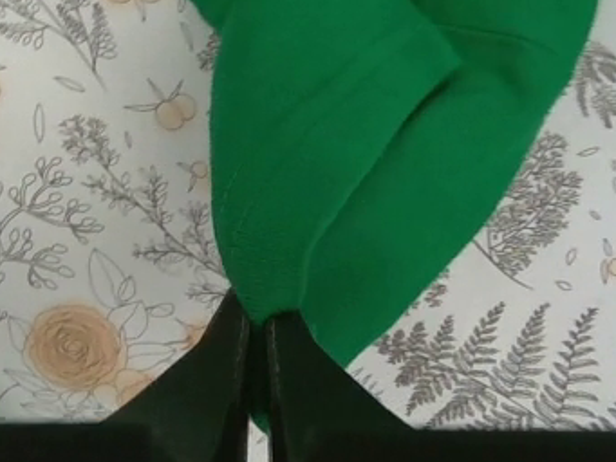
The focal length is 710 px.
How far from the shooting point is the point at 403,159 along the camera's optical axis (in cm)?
19.6

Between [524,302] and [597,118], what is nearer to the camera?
[597,118]

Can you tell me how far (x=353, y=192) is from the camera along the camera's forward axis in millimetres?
188

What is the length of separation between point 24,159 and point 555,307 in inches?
8.39

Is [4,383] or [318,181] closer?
[318,181]

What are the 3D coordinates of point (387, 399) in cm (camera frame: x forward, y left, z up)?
(30.0, -3.3, -7.0)

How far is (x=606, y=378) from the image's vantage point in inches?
11.90

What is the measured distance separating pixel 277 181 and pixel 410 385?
156mm

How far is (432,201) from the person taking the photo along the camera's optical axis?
0.201 m

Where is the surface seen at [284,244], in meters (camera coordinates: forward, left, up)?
(0.156, 0.005, -0.003)

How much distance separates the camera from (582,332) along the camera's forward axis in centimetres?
29.4

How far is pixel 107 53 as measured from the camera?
0.243 m

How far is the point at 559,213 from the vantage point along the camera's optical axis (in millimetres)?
275

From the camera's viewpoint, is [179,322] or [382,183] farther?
[179,322]

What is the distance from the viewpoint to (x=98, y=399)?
291 millimetres

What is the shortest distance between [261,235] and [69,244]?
5.39 inches

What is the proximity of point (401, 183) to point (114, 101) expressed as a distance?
0.372ft

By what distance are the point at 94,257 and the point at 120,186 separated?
0.031 meters

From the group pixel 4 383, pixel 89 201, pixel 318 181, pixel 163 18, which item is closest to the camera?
pixel 318 181

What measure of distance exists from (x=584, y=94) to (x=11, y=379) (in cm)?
24.8

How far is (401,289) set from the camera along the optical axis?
0.200 m

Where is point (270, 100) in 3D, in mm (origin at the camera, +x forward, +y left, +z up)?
(182, 10, 34)

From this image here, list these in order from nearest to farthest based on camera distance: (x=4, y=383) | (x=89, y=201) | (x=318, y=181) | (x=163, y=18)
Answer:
(x=318, y=181) < (x=163, y=18) < (x=89, y=201) < (x=4, y=383)
